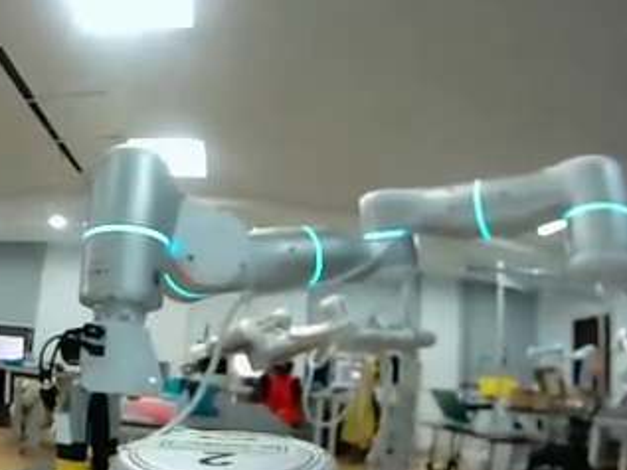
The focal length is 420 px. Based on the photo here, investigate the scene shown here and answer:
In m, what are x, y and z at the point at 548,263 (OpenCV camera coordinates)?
(3.213, 0.206, 5.064)

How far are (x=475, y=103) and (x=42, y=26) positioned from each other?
2.580 m

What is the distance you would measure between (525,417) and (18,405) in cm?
501.9

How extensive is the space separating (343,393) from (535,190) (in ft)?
15.581

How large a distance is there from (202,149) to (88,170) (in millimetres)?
1133

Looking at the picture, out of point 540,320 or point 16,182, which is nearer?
point 16,182

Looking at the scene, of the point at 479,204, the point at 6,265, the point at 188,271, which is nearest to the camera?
the point at 188,271

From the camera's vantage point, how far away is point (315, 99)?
2658mm

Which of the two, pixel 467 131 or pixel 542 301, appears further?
pixel 542 301

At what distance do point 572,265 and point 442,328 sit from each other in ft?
16.565

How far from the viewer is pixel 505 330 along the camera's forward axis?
15.738 feet

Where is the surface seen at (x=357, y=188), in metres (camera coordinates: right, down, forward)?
(0.404, -0.432, 3.839)

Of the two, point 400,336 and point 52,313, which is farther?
point 52,313

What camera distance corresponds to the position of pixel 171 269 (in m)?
0.469

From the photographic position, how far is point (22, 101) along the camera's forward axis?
7.452 feet

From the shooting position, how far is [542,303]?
17.260 ft

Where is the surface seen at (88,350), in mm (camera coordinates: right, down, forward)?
(-220, 108, 357)

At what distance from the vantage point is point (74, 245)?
450.9cm

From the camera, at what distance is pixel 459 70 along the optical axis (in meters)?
2.274

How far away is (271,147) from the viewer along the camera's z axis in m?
3.227

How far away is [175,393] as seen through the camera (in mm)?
1639

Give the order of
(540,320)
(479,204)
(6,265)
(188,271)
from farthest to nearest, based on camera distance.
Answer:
1. (540,320)
2. (6,265)
3. (479,204)
4. (188,271)

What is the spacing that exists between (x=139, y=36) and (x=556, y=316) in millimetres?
5719
